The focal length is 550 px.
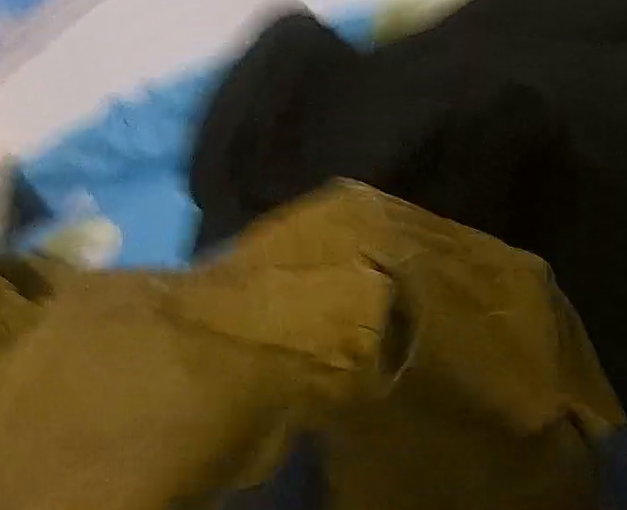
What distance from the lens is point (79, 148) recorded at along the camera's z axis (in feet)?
1.304

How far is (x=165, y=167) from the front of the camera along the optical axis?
36.1cm

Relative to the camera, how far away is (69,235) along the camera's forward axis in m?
0.347

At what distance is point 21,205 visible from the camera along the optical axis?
1.460 ft

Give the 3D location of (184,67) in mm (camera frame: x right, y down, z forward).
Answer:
(-88, -119, 335)

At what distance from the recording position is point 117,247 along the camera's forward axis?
32.5 centimetres

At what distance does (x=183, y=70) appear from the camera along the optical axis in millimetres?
336

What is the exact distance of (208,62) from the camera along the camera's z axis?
32.6 cm

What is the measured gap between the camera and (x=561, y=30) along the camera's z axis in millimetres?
202

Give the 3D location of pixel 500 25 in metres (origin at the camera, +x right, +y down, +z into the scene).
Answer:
(0.077, -0.104, 0.219)

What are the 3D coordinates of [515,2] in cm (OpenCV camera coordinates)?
(8.4, -11.7, 21.8)

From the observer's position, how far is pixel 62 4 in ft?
1.013
